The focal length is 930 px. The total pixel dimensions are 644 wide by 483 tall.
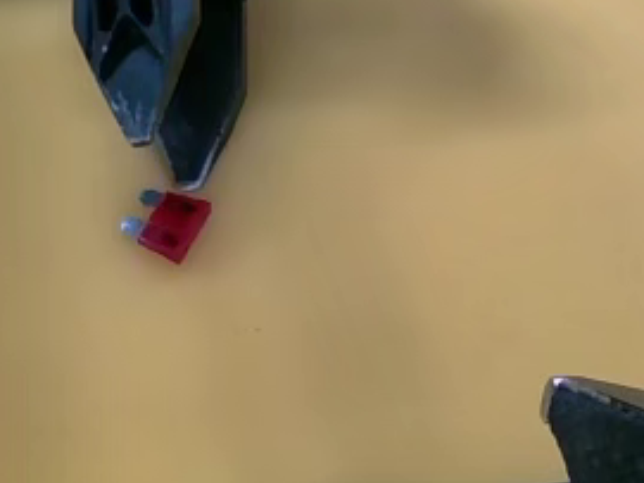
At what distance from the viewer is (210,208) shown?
0.767 ft

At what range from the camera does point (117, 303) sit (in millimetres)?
219

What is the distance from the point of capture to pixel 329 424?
0.699 feet

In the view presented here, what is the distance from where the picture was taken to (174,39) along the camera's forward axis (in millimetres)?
212

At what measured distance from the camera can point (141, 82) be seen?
21.4 cm

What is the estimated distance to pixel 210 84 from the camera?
248mm

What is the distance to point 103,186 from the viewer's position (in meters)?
0.235

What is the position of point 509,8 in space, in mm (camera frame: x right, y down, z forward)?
(53, -67, 291)

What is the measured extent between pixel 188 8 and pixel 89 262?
0.064 metres

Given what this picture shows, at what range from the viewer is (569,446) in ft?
0.351

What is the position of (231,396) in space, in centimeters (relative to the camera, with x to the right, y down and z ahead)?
(-2.1, 3.5, 21.2)

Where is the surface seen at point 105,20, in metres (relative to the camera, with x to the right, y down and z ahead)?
(-0.050, -0.051, 0.216)

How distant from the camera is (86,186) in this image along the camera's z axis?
234 millimetres
